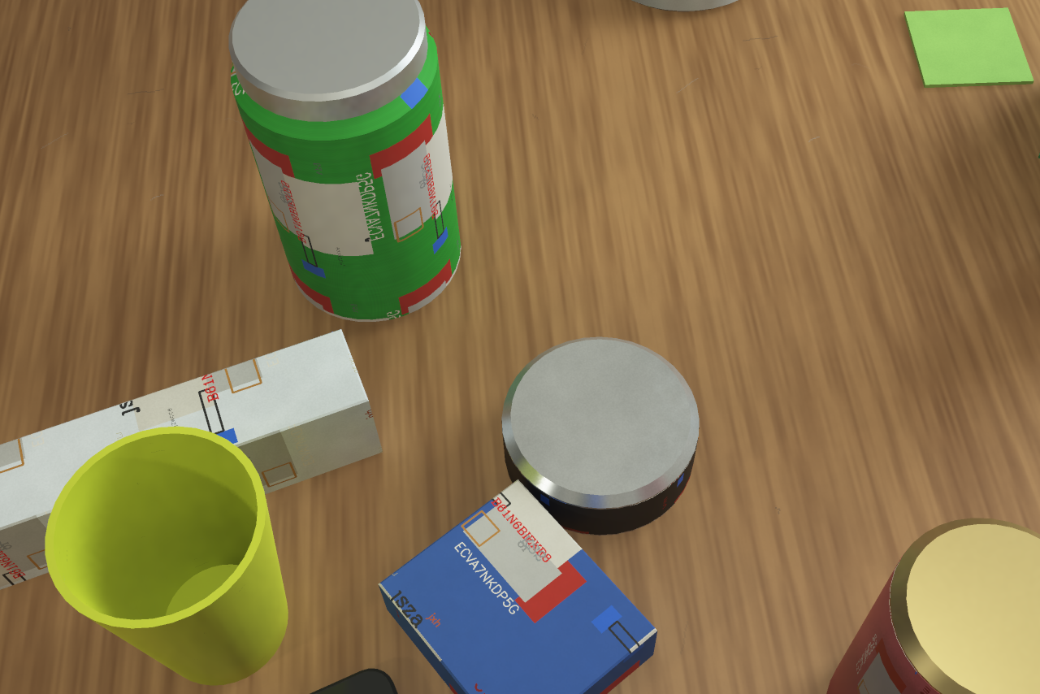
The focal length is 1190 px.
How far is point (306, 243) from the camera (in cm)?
53.2
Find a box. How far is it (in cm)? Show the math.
Pixel: (517, 606)
Opposite edges: (442, 679), (592, 559)
Apparent size = √((592 − 442)² + (679 − 559)²) = 192 px
Actual size ≈ 7.5 cm
Depth = focal length × actual size / apparent size = 1190 × 7.5 / 192 = 46.5 cm
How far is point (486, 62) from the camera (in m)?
0.678
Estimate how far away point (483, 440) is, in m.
0.544
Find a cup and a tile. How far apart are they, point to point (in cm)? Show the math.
Cup: at (173, 553), depth ≈ 49.0 cm
Tile: at (968, 48), depth ≈ 66.8 cm
Gap across the image ≈ 46.9 cm
Depth gap = 66.8 − 49.0 = 17.8 cm
Distance = √(gap across the image² + depth gap²) = √(46.9² + 17.8²) = 50.2 cm
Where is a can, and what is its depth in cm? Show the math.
Pixel: (600, 434)
Opposite edges: (595, 337), (606, 535)
Apparent size = √((606 − 595)² + (535 − 337)²) = 198 px
Actual size ≈ 8.7 cm
Depth = focal length × actual size / apparent size = 1190 × 8.7 / 198 = 52.3 cm
